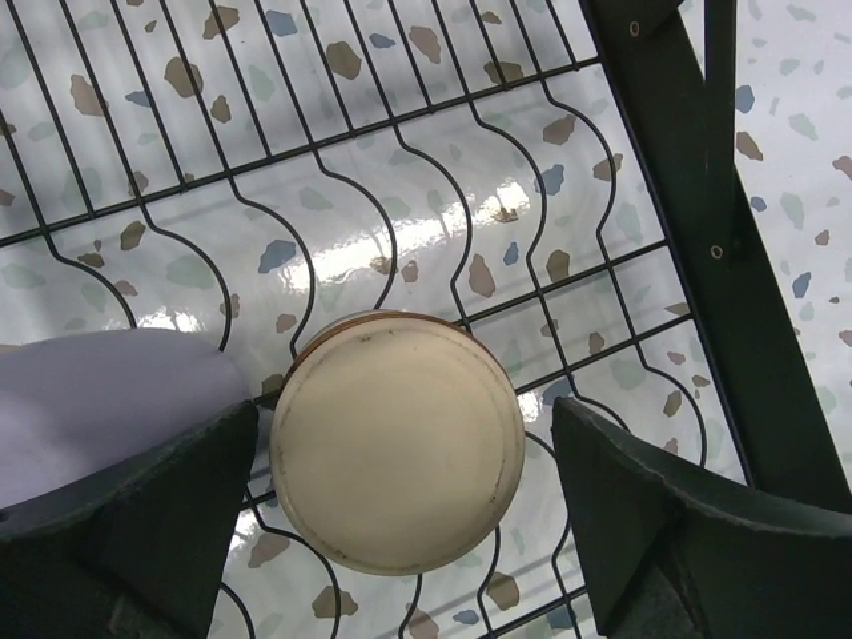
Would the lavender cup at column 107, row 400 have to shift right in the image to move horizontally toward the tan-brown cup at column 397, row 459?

yes

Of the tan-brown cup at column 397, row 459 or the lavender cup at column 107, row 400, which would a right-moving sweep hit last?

the tan-brown cup

